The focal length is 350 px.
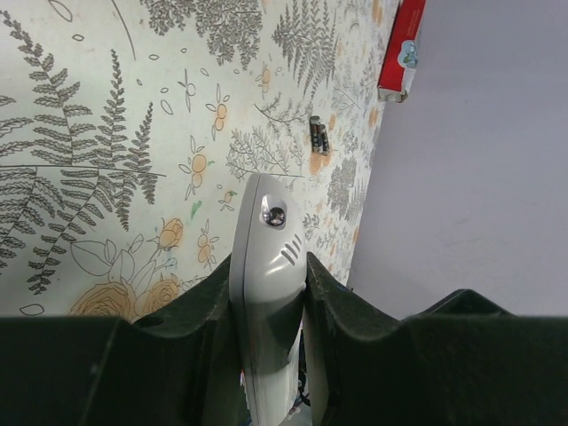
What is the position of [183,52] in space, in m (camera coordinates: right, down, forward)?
(-0.047, -0.082, 0.174)

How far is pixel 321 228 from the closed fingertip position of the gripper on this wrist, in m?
0.334

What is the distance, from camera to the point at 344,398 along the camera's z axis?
62mm

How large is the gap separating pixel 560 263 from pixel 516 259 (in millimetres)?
69

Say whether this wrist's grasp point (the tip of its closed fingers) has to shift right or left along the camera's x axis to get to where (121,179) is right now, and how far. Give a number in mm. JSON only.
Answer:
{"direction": "left", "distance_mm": 69}

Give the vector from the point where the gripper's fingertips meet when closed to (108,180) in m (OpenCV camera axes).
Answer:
(-0.071, -0.033, 0.000)

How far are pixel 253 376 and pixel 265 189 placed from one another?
2.42 inches

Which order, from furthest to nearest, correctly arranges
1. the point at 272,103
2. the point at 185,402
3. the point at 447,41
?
the point at 447,41 → the point at 272,103 → the point at 185,402

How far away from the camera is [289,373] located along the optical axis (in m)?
0.126

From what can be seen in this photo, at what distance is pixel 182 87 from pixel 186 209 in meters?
0.067

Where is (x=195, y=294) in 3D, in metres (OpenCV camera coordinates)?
(-0.022, 0.021, 0.094)

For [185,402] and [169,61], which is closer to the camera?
[185,402]

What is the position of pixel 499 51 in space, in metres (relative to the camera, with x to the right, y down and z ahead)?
(0.440, -0.325, 0.681)

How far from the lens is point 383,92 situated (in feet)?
2.048

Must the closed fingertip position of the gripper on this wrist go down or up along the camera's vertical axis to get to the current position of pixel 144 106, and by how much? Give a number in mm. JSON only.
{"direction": "up", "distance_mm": 68}

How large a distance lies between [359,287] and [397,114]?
1.300 ft

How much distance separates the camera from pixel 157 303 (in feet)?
0.644

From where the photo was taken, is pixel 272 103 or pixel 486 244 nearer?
pixel 272 103

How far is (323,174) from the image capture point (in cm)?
43.4

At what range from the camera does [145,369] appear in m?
0.043

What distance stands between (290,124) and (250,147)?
0.229ft

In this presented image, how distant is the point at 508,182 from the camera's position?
2.217 ft

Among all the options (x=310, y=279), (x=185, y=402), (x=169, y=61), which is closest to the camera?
(x=185, y=402)

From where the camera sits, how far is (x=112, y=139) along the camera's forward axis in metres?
0.147

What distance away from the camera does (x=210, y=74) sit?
197 millimetres

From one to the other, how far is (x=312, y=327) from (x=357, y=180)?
0.563m

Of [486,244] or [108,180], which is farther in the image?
[486,244]
